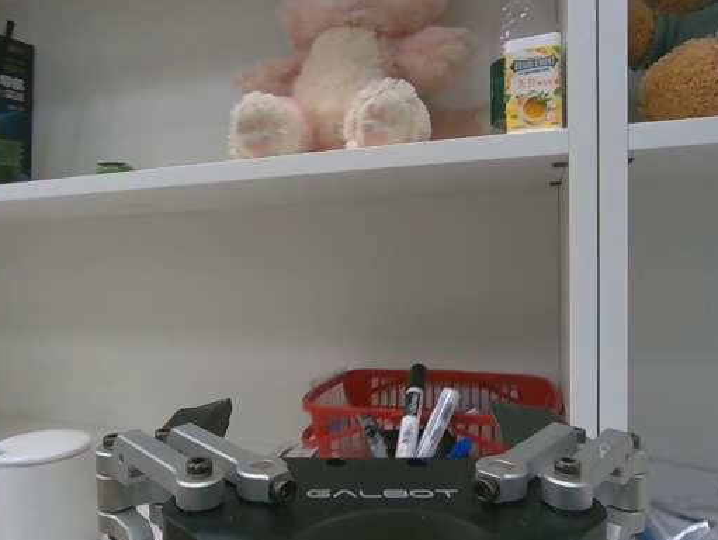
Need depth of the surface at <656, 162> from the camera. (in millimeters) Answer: Around 448 mm
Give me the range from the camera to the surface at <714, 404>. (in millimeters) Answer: Around 582 mm
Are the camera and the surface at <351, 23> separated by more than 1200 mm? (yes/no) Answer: No
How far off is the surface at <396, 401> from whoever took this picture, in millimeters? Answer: Around 668 mm
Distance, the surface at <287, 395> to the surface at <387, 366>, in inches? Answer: Around 5.7 in
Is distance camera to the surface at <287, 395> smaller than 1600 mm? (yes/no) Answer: Yes
